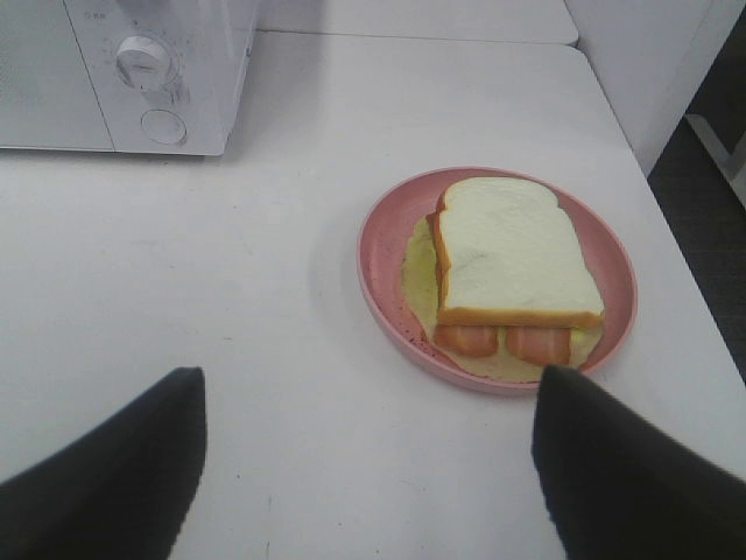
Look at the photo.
Query: Project the fingertip-to-round pink plate located at [391, 293] vector onto the approach axis: how long is it, in centimetres? A rough figure will do.
Result: 29 cm
Query: Is the round pink plate located at [391, 293] right of the gripper or left of it?
Result: Right
Query: Robot, how far are your fingertips from the sandwich located at [513, 263], in centimetres? A rough figure will do.
Result: 30 cm
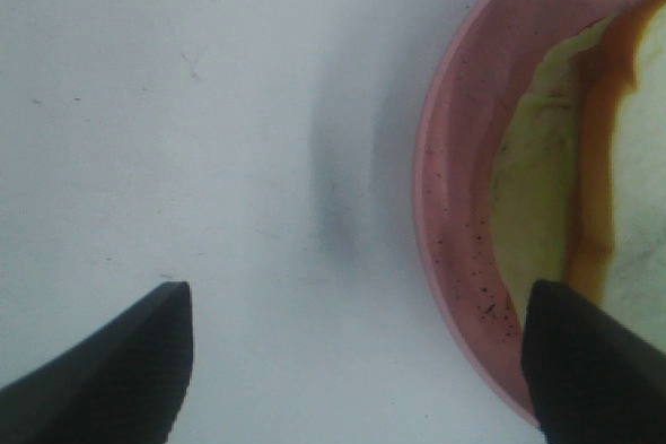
Query: Project the fingertip-to-sandwich located at [643, 164] vector onto the approach axis: how long is it, in centimetres? A rough figure will do.
Result: 8 cm
Query: Is the round pink plate located at [452, 186] right of the gripper or left of it?
Result: Right
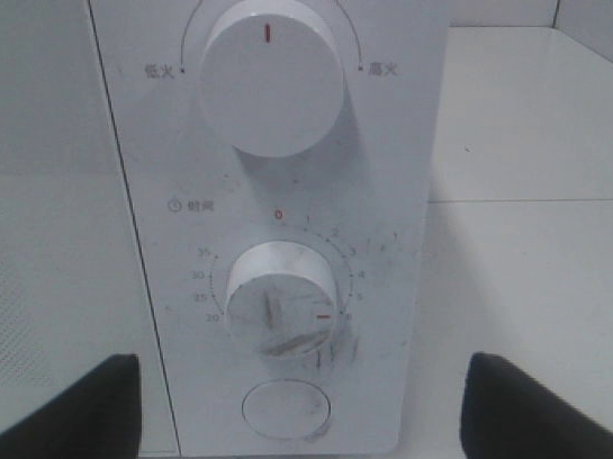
Query: Project the fingertip-to-larger power knob vector onto the approach axis: how long is it, in centimetres? A rough figure will do.
Result: 4 cm
